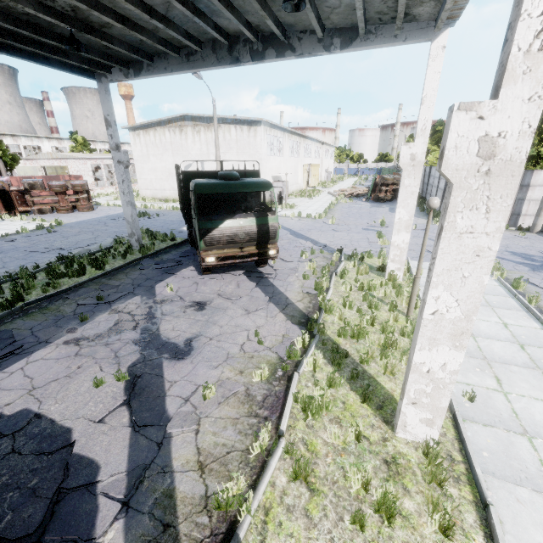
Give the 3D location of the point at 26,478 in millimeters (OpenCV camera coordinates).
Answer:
(-3603, 3041, 3996)

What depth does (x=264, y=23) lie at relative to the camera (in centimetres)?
860

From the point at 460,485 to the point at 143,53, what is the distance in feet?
49.4

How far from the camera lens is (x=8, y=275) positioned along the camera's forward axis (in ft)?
34.9

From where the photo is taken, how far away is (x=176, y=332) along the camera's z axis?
7.45 m

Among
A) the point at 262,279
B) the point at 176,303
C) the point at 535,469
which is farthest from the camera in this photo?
the point at 262,279

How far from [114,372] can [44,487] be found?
233cm

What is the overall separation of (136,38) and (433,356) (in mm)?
12862

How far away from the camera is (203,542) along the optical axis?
3.32m

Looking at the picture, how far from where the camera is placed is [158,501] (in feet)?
12.2

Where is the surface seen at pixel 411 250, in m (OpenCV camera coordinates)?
(7.30, -1.08, 14.11)

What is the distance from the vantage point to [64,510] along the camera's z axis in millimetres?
3607

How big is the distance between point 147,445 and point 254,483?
1.88 metres

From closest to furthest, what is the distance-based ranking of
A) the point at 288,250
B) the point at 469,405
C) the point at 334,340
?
the point at 469,405 < the point at 334,340 < the point at 288,250

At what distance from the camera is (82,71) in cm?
1144

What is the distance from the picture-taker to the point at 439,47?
308 inches

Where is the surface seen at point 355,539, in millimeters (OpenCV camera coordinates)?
(1029, 3297, 3344)

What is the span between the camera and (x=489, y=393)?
5.43m

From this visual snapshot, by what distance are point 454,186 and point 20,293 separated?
39.7 ft

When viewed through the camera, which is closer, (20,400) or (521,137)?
(521,137)

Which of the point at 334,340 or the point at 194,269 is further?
the point at 194,269

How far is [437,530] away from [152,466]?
157 inches

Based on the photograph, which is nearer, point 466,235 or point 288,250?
point 466,235
